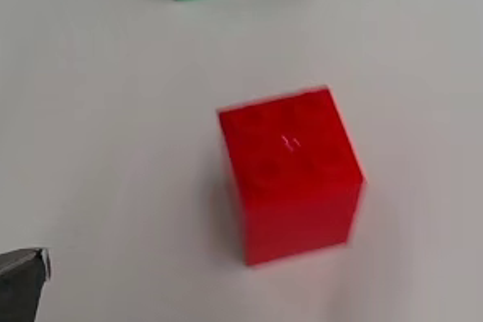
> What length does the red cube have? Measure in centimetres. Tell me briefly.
Probably 4.2 centimetres.
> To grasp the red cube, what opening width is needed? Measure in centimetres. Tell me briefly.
The red cube: about 3.0 centimetres.
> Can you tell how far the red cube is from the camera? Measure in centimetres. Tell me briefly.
Estimated at 15.1 centimetres.
